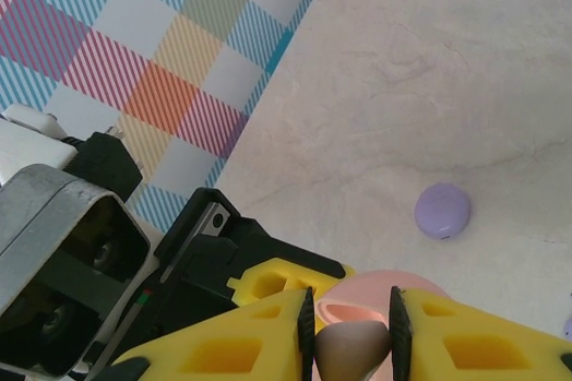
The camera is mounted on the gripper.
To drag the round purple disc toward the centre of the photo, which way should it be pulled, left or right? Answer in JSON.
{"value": "left"}
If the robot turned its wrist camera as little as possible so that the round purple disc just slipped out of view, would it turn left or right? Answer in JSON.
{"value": "left"}
